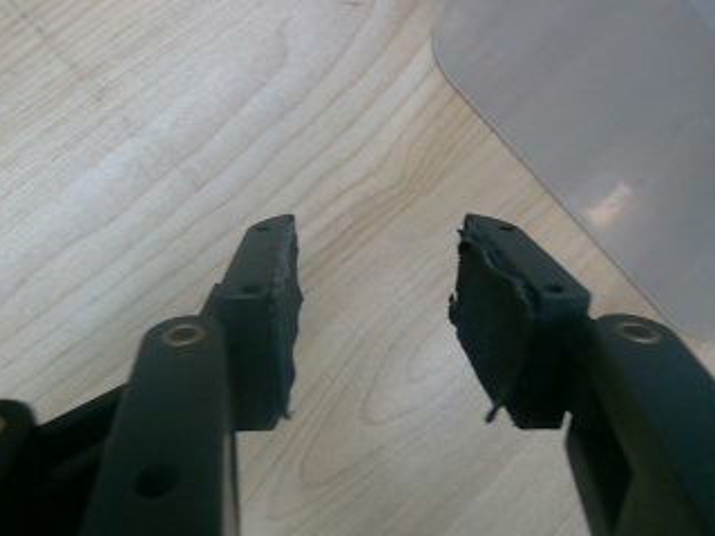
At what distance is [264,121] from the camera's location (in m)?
0.179

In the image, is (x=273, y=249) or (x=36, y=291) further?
(x=36, y=291)

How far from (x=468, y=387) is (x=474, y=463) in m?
0.027

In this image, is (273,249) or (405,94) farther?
(405,94)

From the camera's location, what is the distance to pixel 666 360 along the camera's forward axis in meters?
0.068

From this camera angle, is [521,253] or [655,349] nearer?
[655,349]

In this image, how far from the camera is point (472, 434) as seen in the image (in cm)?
17.5

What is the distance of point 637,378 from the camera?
65 millimetres

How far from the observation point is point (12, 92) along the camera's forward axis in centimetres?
16.8

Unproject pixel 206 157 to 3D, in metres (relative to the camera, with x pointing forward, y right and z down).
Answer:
(0.174, -0.055, -0.040)

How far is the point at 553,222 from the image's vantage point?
18.9 centimetres

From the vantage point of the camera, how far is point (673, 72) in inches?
8.06

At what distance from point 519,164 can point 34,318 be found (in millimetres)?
184

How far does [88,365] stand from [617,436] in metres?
0.157

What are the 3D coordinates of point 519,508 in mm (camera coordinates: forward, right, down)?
(174, 58, 86)

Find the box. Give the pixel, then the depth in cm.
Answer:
[655,144], 19.9 cm

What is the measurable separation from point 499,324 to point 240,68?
142 millimetres

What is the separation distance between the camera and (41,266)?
16.2 cm
